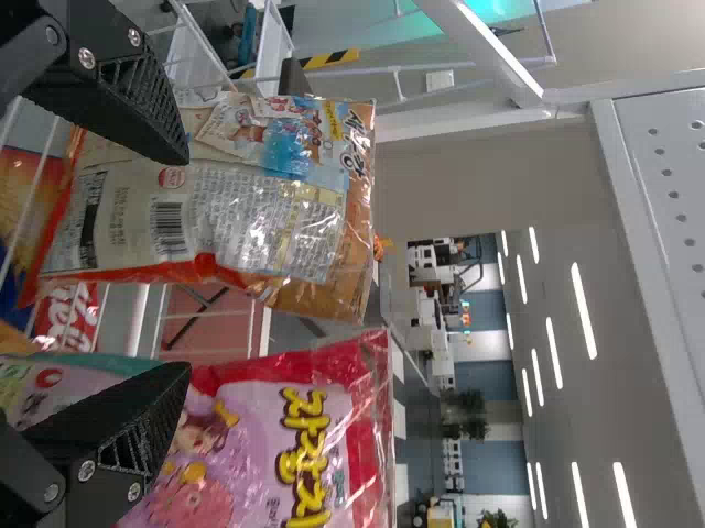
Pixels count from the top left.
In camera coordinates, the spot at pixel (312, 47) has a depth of two hundred eighteen centimetres.
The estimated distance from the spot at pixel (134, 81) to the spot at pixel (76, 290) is twenty-three centimetres.
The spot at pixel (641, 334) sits twenty-five centimetres from the camera.
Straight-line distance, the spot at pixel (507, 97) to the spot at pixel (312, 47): two hundred thirteen centimetres.
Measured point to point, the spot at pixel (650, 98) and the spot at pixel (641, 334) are sixteen centimetres apart.
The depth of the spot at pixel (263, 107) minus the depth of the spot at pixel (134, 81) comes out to sixteen centimetres.
